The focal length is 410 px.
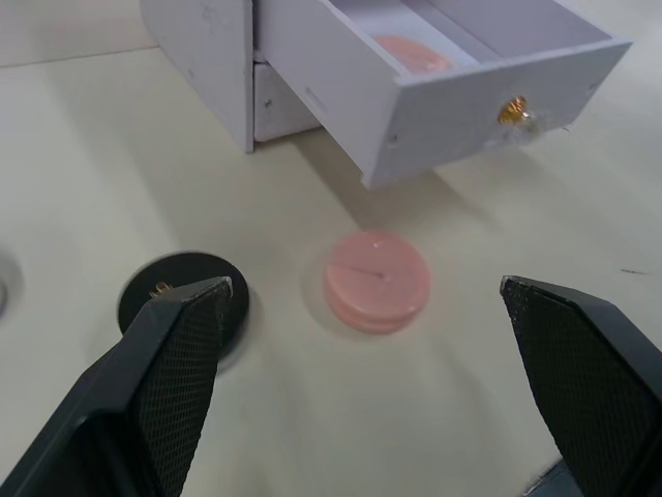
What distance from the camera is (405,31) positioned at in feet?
0.833

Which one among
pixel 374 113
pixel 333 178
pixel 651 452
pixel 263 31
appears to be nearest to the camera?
pixel 651 452

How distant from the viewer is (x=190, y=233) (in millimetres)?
220

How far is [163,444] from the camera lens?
0.064 metres

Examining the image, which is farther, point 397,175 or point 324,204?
point 324,204

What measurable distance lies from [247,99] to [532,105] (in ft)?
0.490

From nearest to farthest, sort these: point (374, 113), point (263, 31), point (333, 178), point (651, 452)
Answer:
point (651, 452) → point (374, 113) → point (263, 31) → point (333, 178)

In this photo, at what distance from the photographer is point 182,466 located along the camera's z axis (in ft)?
0.229

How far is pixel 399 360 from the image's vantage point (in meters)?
0.185

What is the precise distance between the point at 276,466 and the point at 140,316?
0.324ft

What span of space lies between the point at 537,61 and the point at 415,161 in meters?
0.065

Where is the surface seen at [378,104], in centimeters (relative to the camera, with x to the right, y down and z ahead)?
(1.9, -5.3, 15.3)

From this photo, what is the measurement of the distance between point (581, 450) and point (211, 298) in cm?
7.5

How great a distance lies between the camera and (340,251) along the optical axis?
21.3cm

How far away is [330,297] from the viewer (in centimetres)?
20.1

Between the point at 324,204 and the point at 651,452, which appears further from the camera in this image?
the point at 324,204

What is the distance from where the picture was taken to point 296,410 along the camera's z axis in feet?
0.539

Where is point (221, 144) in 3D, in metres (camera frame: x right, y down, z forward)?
(-0.069, -0.065, 0.266)

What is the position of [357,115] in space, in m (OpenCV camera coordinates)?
(0.012, -0.053, 0.166)

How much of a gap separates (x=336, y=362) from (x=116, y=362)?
129 mm

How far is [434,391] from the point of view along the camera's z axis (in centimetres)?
17.5

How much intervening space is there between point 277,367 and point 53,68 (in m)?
0.288
